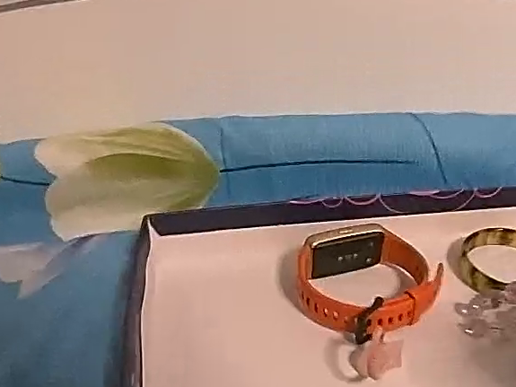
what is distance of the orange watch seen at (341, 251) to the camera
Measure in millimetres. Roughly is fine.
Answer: Estimated at 281 mm.
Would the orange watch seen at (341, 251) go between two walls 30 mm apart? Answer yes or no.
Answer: No.
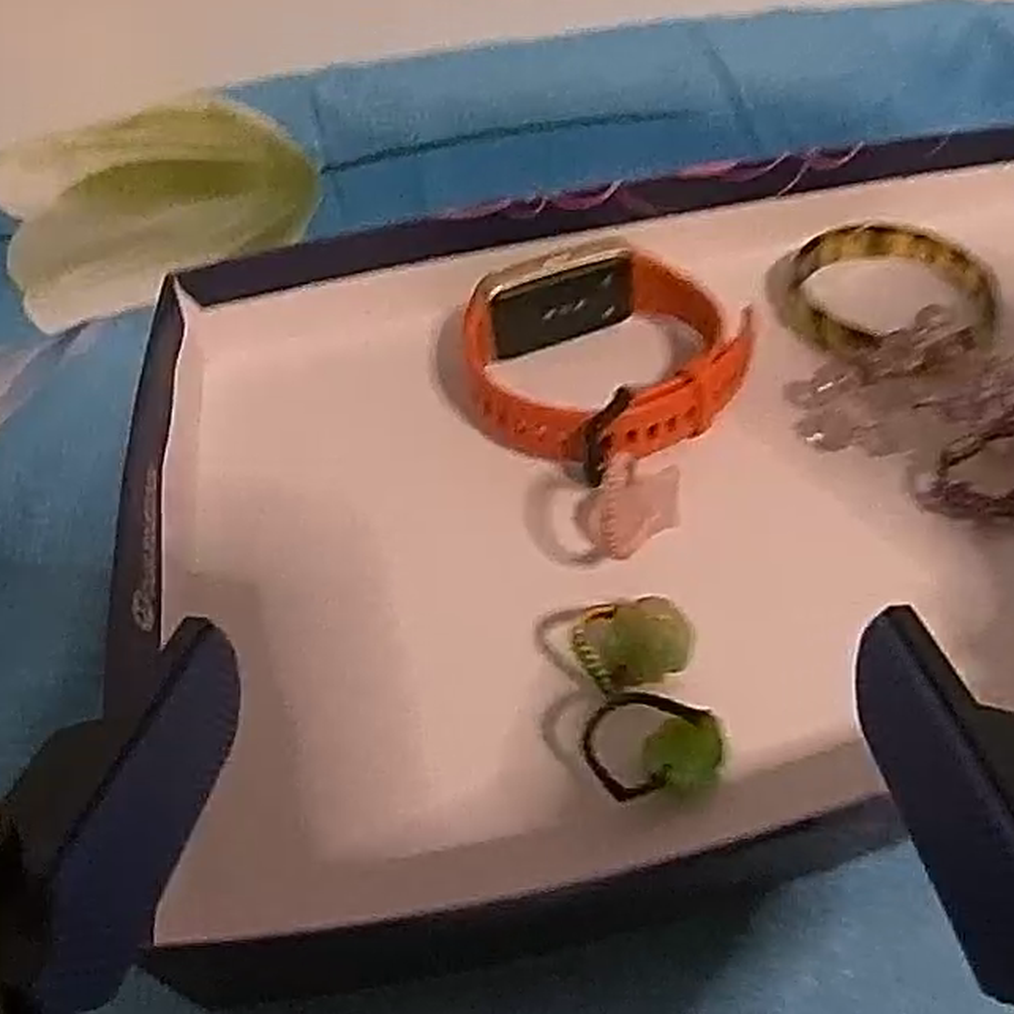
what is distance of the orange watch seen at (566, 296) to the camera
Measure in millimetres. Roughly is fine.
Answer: Estimated at 251 mm.
